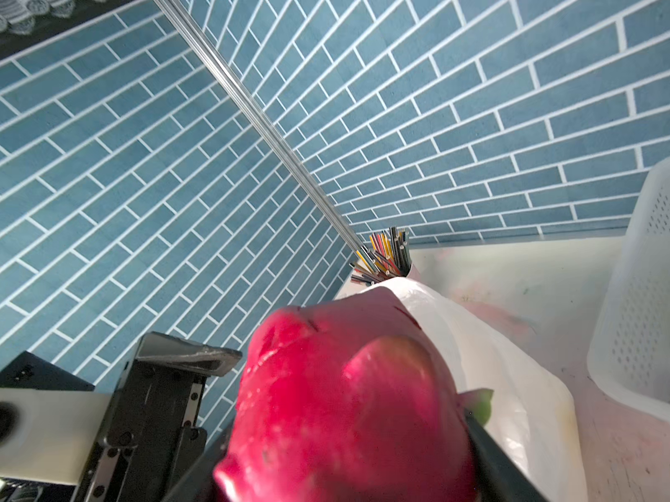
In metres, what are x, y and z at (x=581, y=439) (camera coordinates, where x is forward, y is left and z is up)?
(0.312, -0.292, -0.208)

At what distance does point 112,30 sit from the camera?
0.652m

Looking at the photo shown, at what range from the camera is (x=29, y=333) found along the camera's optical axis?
55.3cm

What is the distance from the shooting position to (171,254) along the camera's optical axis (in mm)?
693

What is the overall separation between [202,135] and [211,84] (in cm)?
13.4

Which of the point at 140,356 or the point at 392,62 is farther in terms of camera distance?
the point at 392,62

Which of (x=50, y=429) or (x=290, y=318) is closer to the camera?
(x=290, y=318)

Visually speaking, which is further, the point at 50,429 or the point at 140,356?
the point at 140,356

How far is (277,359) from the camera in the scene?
0.242ft

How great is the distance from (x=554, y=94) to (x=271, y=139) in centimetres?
66.7

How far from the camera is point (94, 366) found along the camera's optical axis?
601 millimetres

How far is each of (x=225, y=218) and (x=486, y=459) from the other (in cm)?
78.7

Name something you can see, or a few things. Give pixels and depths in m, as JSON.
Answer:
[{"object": "pink dragon fruit", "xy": [352, 413], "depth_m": 0.064}, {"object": "white perforated basket", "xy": [655, 304], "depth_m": 0.321}]

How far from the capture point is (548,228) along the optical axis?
1.808 ft

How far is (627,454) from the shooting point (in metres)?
0.281

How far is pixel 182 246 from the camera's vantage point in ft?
2.321

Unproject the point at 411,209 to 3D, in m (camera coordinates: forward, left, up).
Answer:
(0.743, -0.204, 0.100)

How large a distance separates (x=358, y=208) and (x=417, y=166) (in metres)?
0.270
